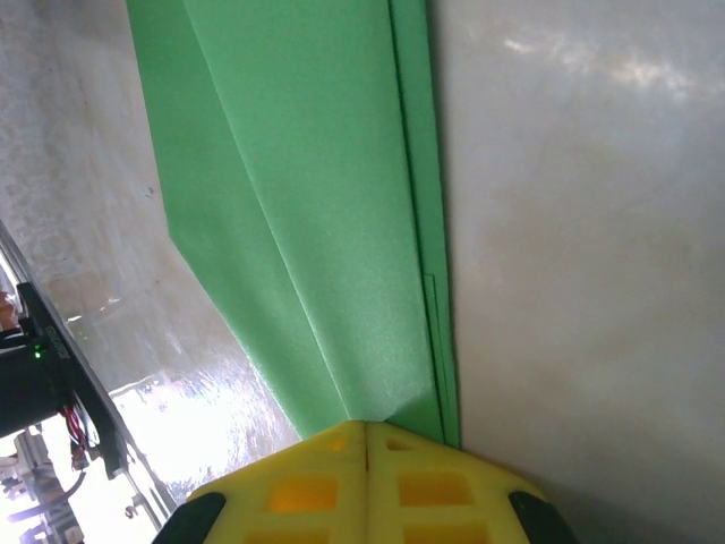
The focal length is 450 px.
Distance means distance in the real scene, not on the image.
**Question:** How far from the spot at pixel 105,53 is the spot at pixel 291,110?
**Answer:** 9.9 centimetres

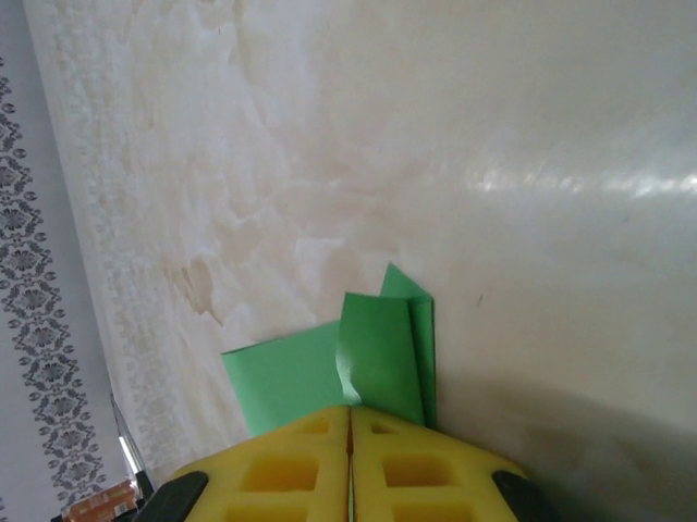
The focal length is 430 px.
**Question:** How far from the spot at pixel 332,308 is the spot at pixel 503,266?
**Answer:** 4.8 centimetres

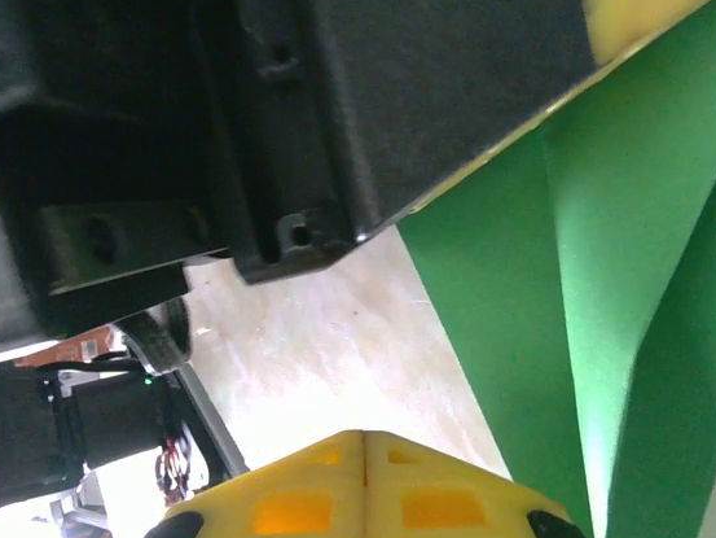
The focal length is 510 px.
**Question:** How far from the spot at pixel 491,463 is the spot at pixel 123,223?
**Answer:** 11.5 centimetres

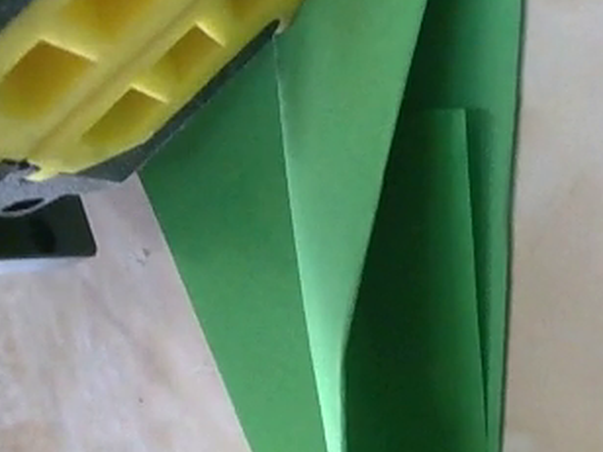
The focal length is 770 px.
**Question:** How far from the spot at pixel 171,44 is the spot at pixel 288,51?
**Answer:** 1.9 centimetres

